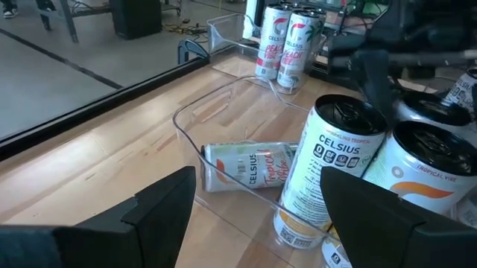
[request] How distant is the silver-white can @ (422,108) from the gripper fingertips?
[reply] It's 6.9 in.
